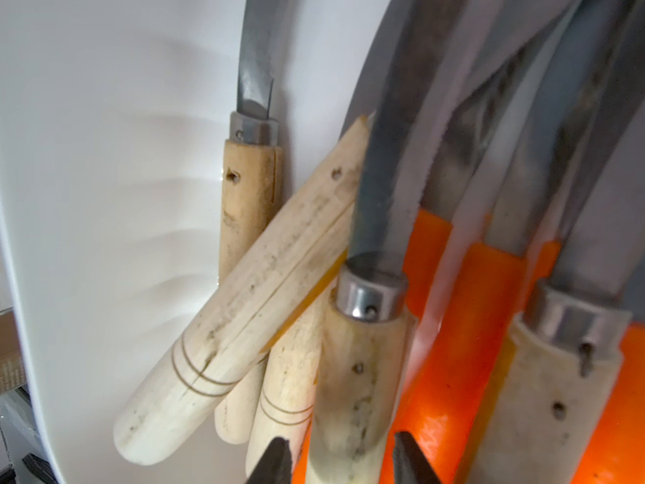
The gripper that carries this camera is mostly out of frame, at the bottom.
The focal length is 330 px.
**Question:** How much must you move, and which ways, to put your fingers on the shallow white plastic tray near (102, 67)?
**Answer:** Move the gripper 7.0cm to the left, 9.3cm up and 4.6cm forward.

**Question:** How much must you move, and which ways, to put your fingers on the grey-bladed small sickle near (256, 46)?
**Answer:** Move the gripper 2.9cm to the left, 10.0cm up and 6.4cm forward.

